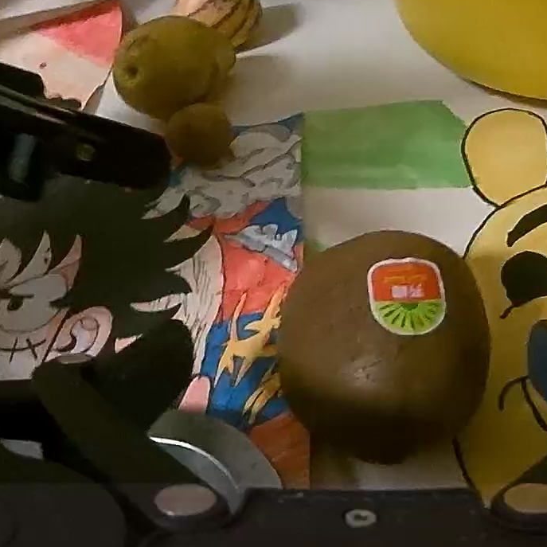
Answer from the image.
Can you tell me whether the sticker located at (404, 288) or the yellow bowl located at (542, 11) is closer to the camera?
sticker
Edge to edge, how wide is the brown kiwi located at (383, 357) in centimeters? Leave out the unit.
5.4
To grasp the sticker located at (404, 288), what opening width is needed in centimeters? Leave out the unit.
1.8
Where along the depth axis is the brown kiwi located at (383, 357), counting from the camera in centimeters? Leave out the unit.
13.1
